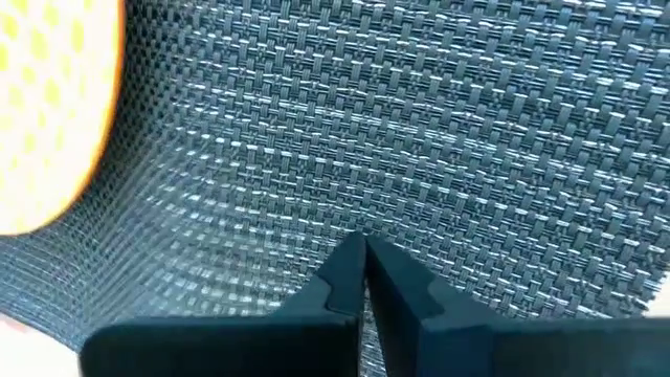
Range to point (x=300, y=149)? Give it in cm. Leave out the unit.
11.5
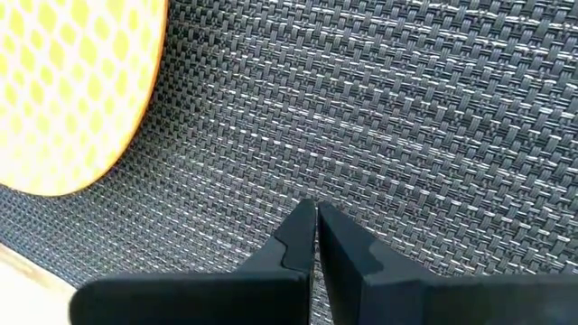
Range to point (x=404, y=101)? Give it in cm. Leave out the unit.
10.2
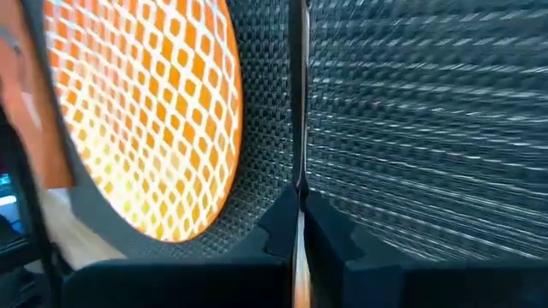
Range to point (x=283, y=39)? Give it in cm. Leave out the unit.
12.5
